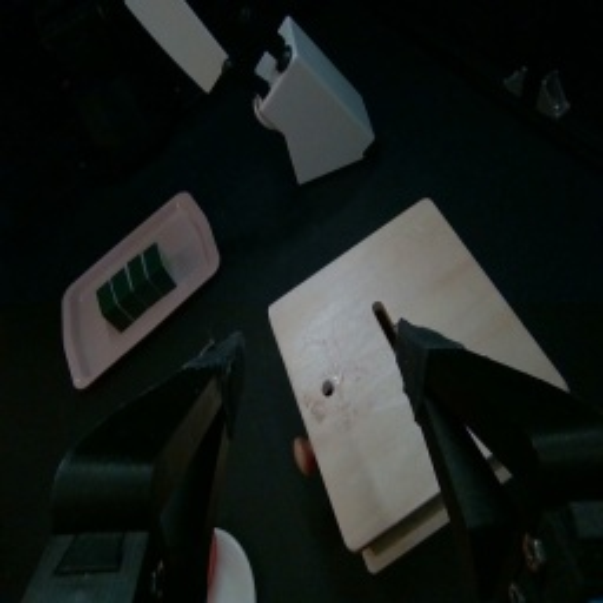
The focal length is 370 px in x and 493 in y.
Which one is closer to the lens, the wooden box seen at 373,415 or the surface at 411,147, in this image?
The wooden box seen at 373,415.
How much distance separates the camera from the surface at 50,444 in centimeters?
Around 42.8 cm.
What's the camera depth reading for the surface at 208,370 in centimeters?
Around 11.1 cm.
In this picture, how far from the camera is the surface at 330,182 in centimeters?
Around 48.7 cm.
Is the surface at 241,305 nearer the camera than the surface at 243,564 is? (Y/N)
N.
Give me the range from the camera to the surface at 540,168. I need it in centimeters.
Around 40.5 cm.
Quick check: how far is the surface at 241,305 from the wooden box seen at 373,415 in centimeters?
Around 23.9 cm.
